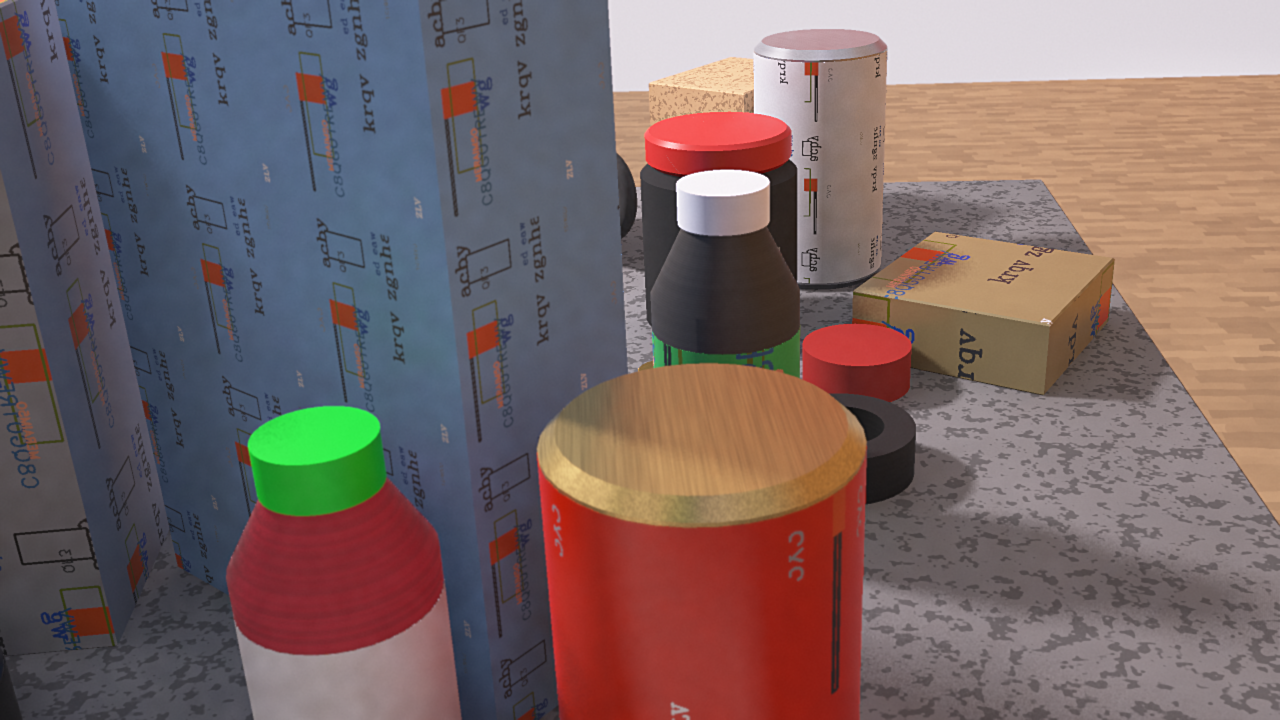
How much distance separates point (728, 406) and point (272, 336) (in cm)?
13.8

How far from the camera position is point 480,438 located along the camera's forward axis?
328 mm

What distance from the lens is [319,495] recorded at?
11.62 inches

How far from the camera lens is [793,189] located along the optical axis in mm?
595

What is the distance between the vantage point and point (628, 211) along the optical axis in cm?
69.0

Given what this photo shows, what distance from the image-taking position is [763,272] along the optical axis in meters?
0.42

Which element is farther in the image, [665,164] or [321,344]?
[665,164]

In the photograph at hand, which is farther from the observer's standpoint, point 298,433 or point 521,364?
point 521,364

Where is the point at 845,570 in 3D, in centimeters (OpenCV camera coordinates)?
(4.5, 4.6, 28.6)

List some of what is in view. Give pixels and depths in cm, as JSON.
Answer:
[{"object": "cap", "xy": [858, 361], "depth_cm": 54.6}, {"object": "bottle", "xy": [338, 580], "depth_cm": 29.7}]

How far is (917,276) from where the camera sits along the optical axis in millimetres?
595

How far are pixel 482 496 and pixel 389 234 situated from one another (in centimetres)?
7.0

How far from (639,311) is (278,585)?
1.243ft

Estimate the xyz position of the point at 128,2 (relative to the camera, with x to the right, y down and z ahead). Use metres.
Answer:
(-0.138, -0.096, 0.355)

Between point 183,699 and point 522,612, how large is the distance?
11.4 centimetres

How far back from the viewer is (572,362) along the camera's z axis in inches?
13.73

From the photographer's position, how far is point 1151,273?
9.858ft

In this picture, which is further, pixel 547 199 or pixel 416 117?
pixel 547 199
